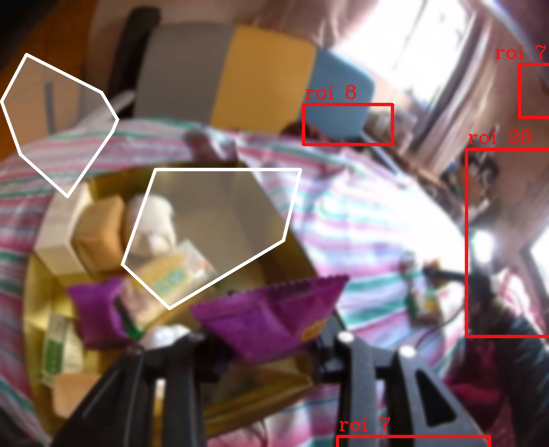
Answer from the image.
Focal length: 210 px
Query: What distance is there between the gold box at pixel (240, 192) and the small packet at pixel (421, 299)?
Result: about 32.5 cm
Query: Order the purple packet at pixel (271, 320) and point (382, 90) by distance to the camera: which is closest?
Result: the purple packet at pixel (271, 320)
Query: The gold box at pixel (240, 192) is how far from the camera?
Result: about 29.0 cm
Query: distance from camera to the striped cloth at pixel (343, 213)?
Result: about 36.7 cm
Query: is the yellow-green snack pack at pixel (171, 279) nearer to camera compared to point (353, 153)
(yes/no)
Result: yes
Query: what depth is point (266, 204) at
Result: about 24.0 cm
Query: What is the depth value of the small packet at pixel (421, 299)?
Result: about 26.5 cm
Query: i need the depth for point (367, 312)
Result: about 24.2 cm
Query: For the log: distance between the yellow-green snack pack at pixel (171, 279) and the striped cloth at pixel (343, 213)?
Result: about 30.6 cm
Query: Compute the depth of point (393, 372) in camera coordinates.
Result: about 5.9 cm
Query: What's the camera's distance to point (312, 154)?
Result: about 42.4 cm
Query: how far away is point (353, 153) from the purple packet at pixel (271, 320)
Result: about 55.7 cm
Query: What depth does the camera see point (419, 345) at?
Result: about 22.8 cm
